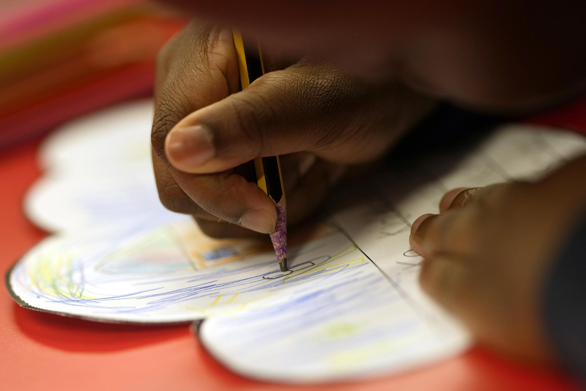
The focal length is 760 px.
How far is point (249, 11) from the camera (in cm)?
17.3
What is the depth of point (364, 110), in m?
0.239
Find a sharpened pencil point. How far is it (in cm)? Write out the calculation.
Position in the image: (280, 235)
Edge pixels: (280, 198), (281, 270)
Span in pixels = sqrt((281 - 280)^2 + (270 - 198)^2) = 72 px
Physical span: about 2.1 cm
Distance = focal length * physical span / span in pixels = 760 * 2.1 / 72 = 22.2 cm
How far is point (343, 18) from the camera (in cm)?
17.6
